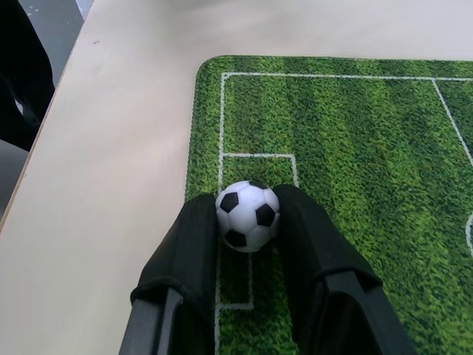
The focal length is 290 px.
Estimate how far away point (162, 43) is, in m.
0.158
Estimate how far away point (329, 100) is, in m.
0.135
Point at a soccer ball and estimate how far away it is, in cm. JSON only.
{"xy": [248, 215], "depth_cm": 8.2}
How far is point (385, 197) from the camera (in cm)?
11.1
